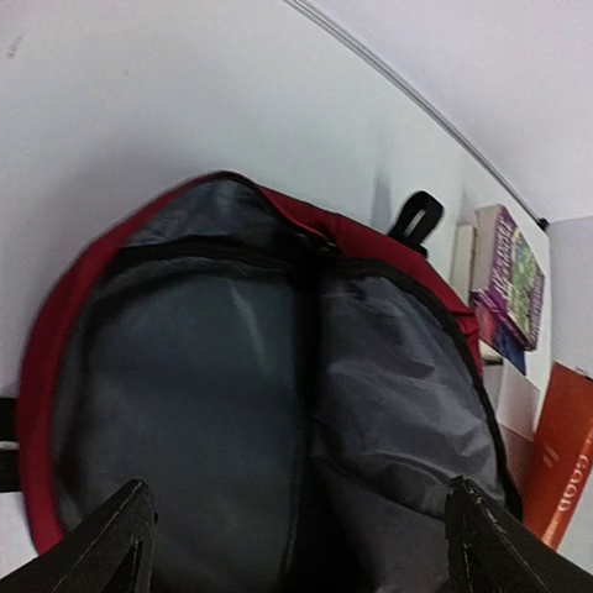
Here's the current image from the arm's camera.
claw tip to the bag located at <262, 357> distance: 19 cm.
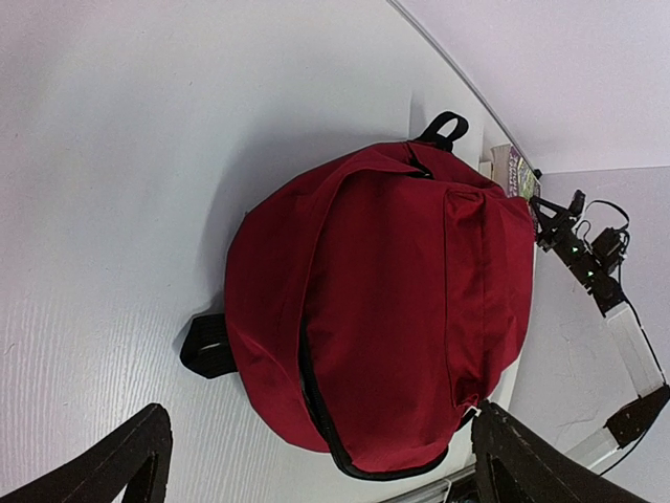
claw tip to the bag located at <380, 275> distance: 18 cm.
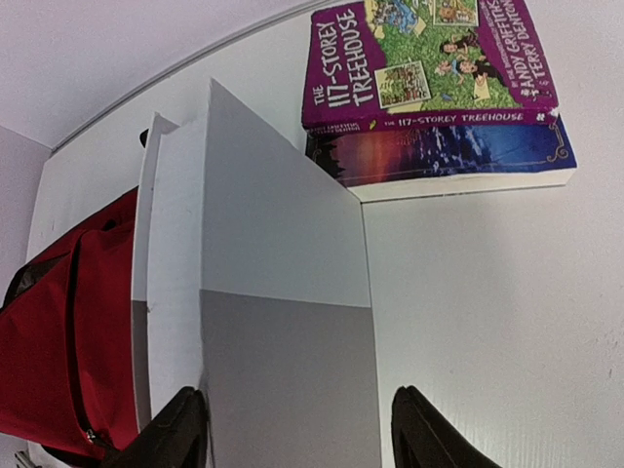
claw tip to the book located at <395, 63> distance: 24 cm.
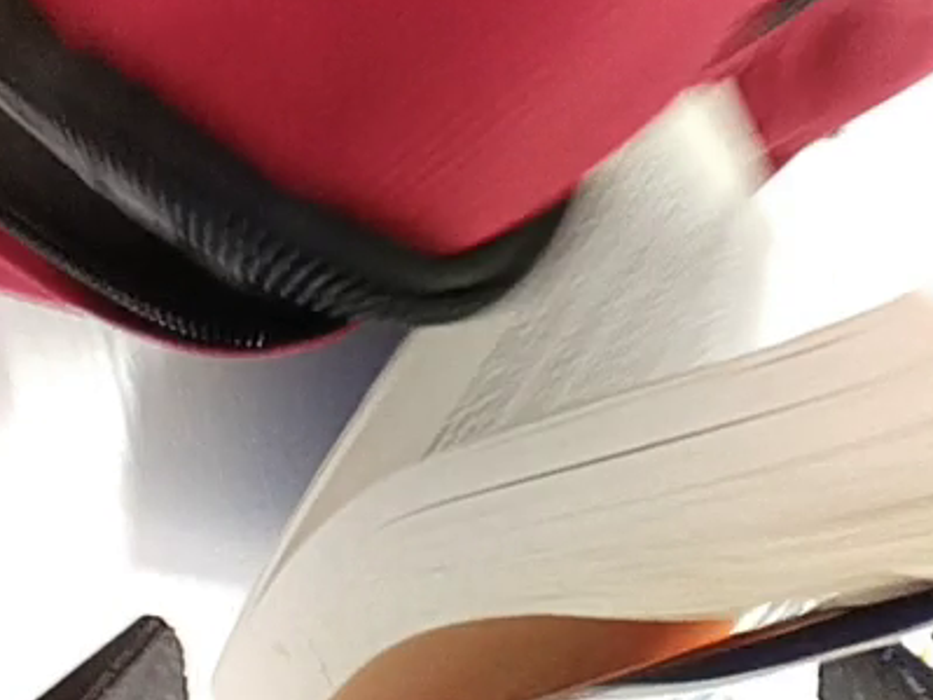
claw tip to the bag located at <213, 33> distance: 8 cm.
